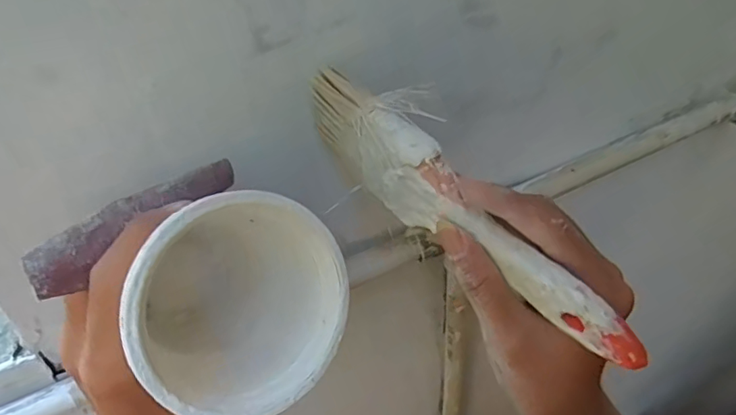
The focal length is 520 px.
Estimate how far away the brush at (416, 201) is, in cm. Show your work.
Edge pixels: (316, 74), (648, 361)
Physical size across the line of sight ≈ 22.1 cm
Apparent size = √((648 − 316)² + (361 − 74)²) = 439 px
Depth = focal length × physical size / apparent size = 520 × 22.1 / 439 = 26.2 cm
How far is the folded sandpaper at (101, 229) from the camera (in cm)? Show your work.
Edge pixels: (30, 285), (232, 167)
Physical size across the line of sight ≈ 10.9 cm
Apparent size = √((232 − 30)² + (285 − 167)²) = 234 px
Depth = focal length × physical size / apparent size = 520 × 10.9 / 234 = 24.2 cm
